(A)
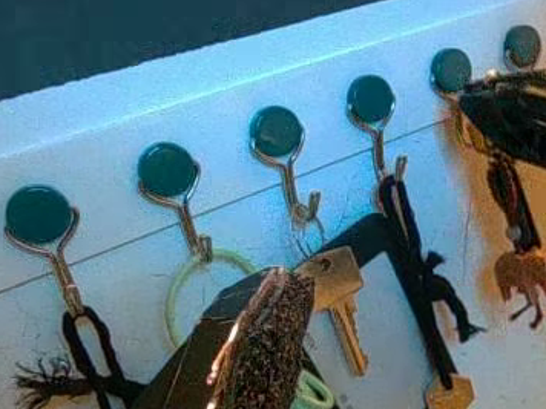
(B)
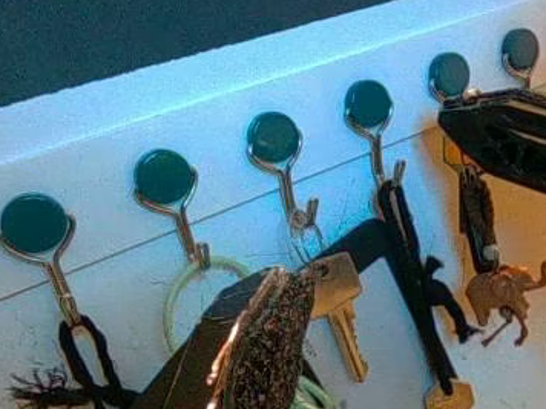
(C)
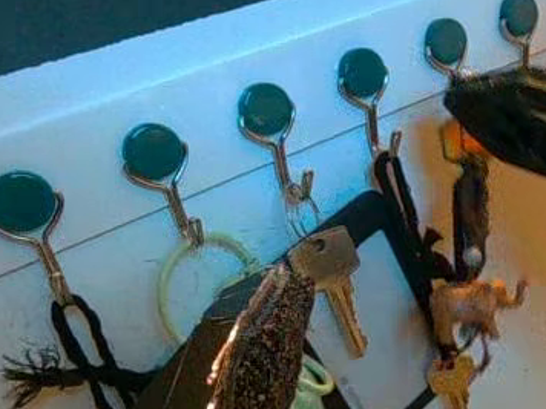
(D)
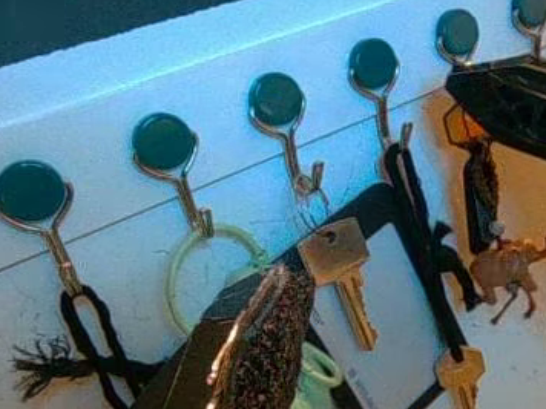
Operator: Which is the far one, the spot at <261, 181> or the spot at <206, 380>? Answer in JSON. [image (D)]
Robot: {"answer": "spot at <261, 181>"}
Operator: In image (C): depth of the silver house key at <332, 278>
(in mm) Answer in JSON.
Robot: {"answer_mm": 240}
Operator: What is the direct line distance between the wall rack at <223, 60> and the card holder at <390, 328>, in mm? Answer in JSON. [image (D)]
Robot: {"answer_mm": 128}
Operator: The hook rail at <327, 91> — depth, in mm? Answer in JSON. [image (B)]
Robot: {"answer_mm": 249}
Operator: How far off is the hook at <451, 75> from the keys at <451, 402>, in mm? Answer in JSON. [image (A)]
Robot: {"answer_mm": 147}
